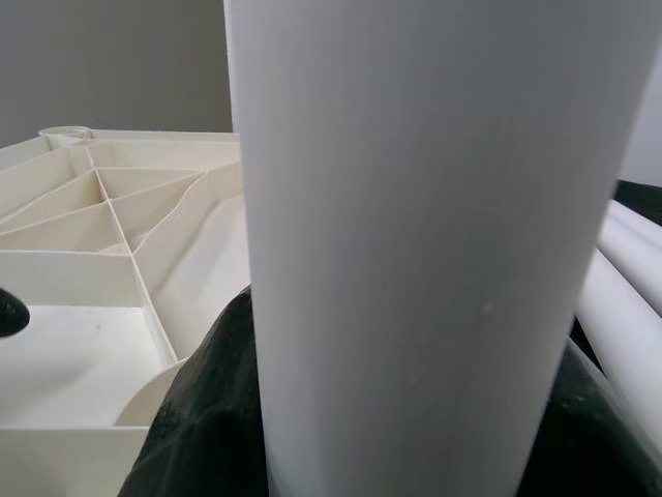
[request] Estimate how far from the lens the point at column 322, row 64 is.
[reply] 0.046 metres.
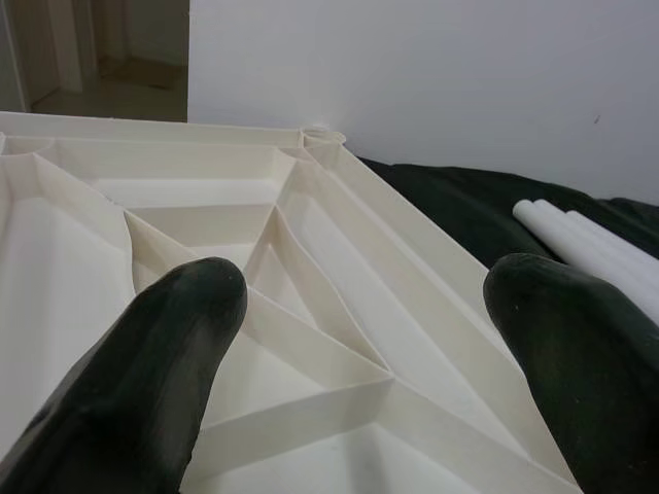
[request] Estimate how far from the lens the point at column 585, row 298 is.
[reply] 0.072 metres.
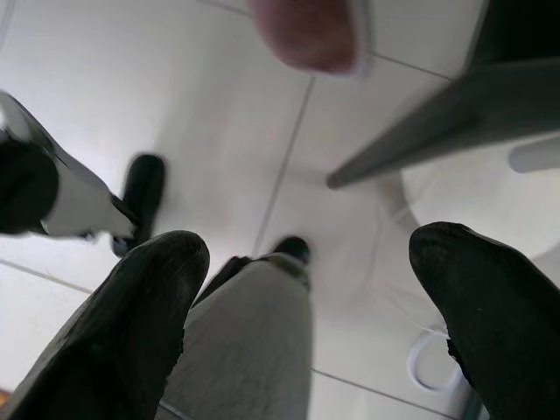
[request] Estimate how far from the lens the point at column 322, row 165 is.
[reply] 0.619 metres.
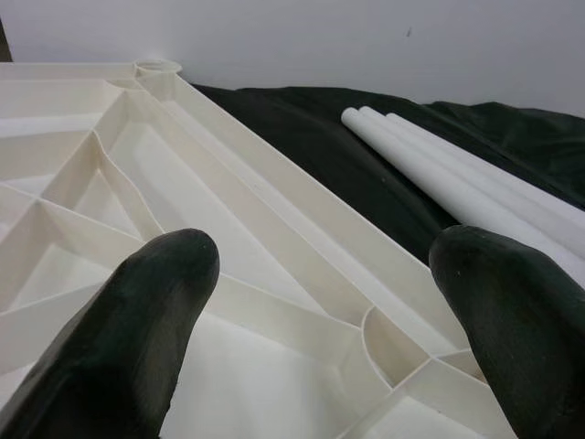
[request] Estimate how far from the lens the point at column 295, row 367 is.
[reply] 0.184 metres.
